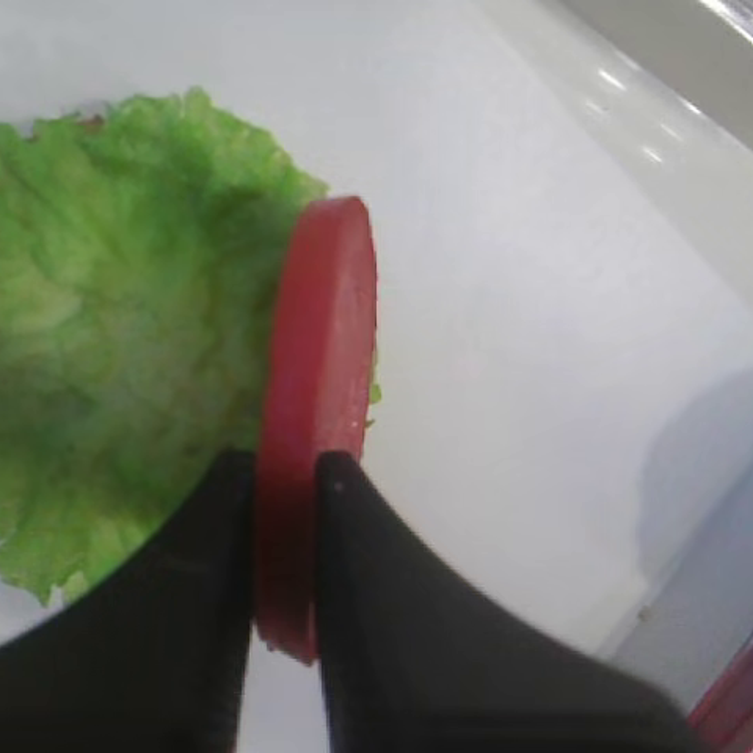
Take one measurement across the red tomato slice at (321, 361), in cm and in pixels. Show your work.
Physical size ≈ 7.3 cm
Edge pixels: (286, 653), (341, 197)
Size in the image = √((341 - 286)² + (653 - 197)²) = 459 px
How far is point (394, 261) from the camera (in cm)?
19.4
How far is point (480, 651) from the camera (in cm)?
6.4
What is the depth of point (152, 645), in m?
0.065
